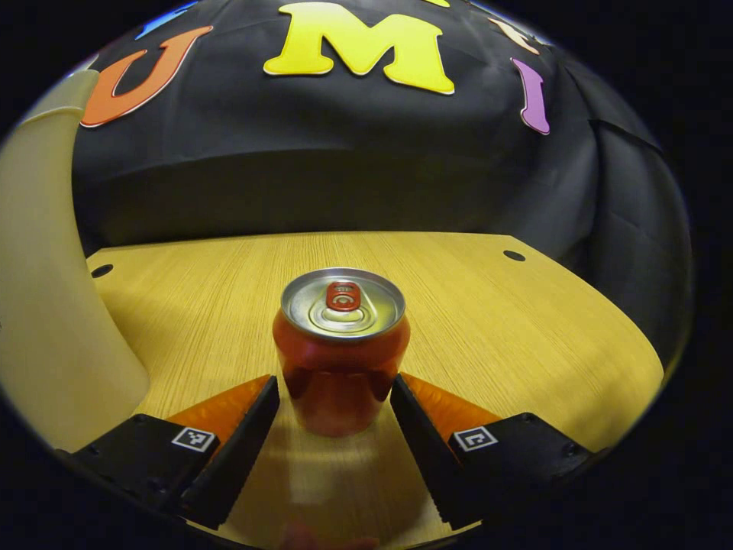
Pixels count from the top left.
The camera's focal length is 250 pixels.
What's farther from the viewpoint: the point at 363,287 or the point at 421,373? point at 421,373
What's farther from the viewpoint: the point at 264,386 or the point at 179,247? point at 179,247
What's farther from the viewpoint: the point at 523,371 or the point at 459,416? point at 523,371
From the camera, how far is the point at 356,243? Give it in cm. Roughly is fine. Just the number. 41
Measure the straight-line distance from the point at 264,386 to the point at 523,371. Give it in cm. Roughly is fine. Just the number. 21
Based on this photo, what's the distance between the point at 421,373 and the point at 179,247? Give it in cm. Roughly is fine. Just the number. 45
